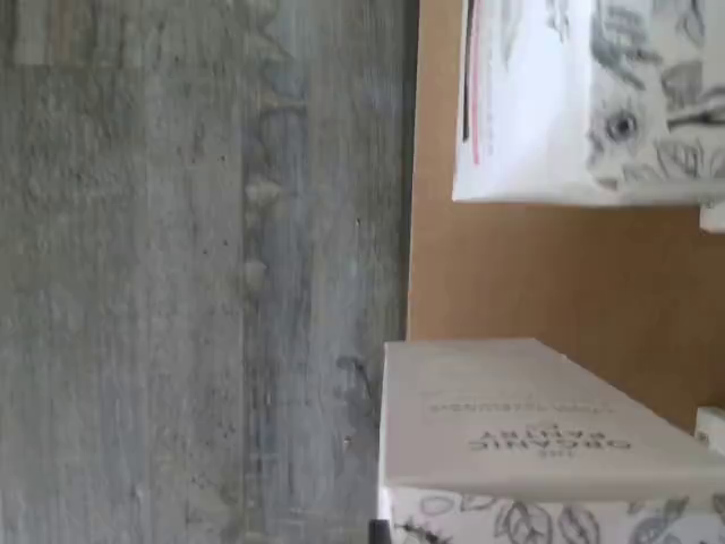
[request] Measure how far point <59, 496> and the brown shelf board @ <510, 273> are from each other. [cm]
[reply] 29.8
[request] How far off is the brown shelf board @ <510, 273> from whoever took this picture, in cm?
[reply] 34.6
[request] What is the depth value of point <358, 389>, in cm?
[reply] 42.1
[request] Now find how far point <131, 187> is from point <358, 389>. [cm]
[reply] 17.9
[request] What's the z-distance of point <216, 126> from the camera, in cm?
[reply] 39.7
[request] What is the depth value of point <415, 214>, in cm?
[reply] 34.2
